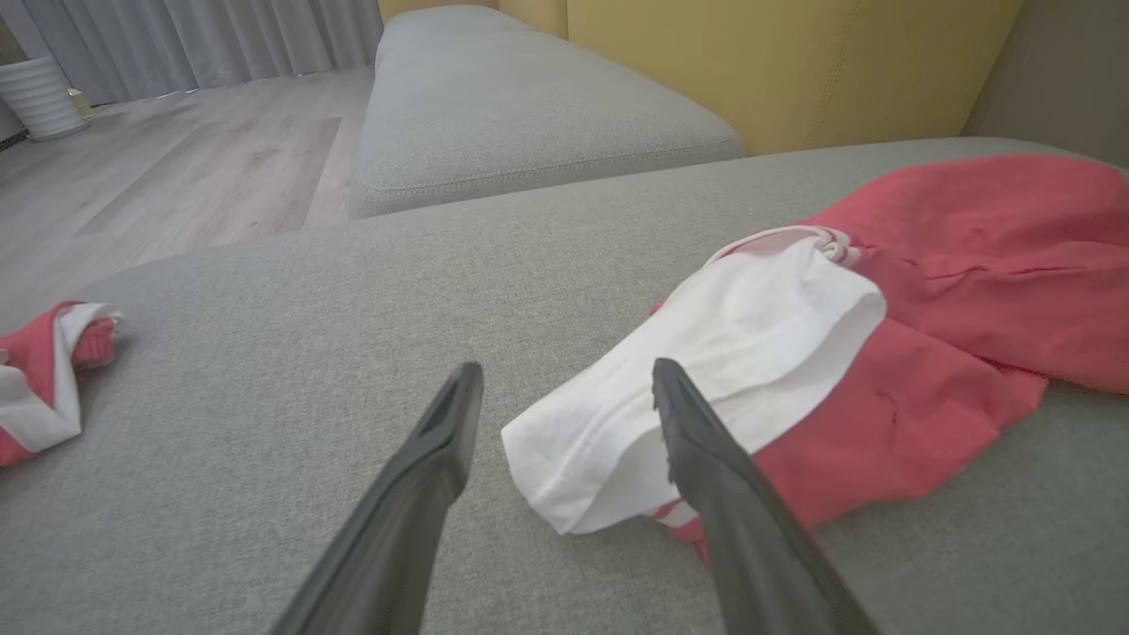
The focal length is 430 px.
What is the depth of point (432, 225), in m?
0.339
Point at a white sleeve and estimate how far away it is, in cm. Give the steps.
Location: (732, 352)
Opposite edges: (539, 515), (844, 267)
Size in pixels = sqrt((844 - 539)^2 + (515 - 267)^2) = 393 px
Physical size ≈ 12.5 cm
Distance = focal length * physical size / size in pixels = 430 * 12.5 / 393 = 13.7 cm
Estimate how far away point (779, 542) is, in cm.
6.2
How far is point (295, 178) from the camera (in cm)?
142.5
